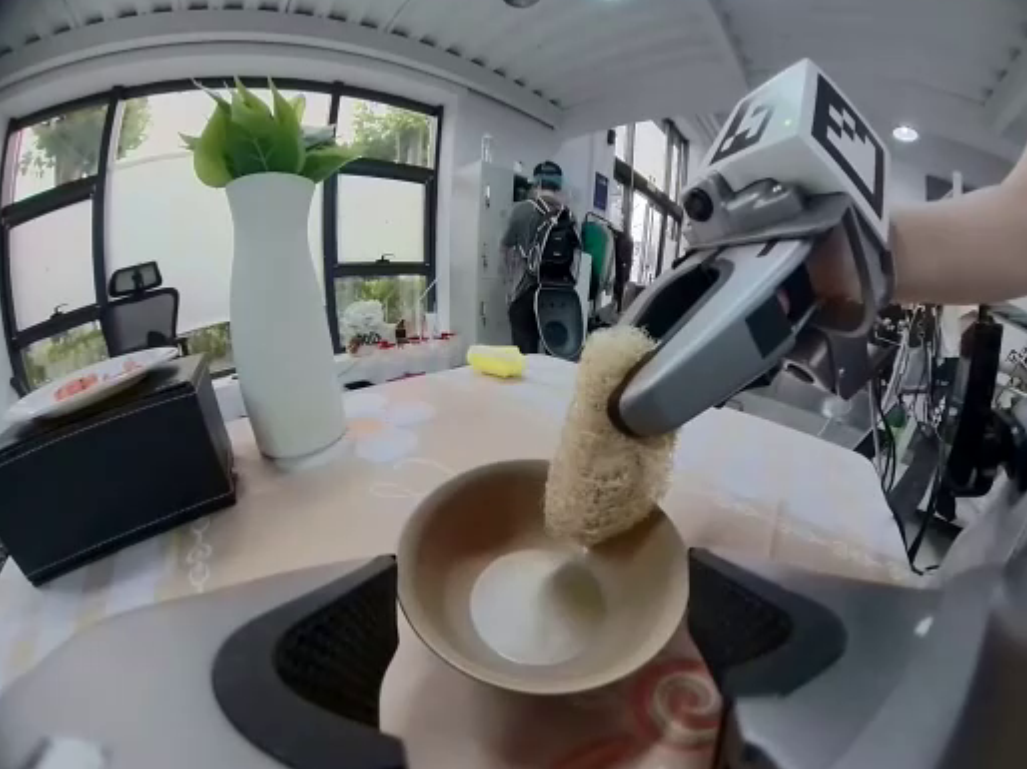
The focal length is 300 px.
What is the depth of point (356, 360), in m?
1.954
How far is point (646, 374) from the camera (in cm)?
10.8
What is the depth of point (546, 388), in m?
0.434
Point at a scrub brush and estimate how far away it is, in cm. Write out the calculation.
Position in the image: (608, 480)
Edge pixels: (566, 424), (672, 453)
Size in pixels = sqrt((672 - 566)^2 + (453 - 424)^2) = 110 px
Actual size ≈ 4.9 cm
Depth = focal length * actual size / size in pixels = 300 * 4.9 / 110 = 13.4 cm
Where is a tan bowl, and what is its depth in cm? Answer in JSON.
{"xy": [534, 614], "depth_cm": 12.5}
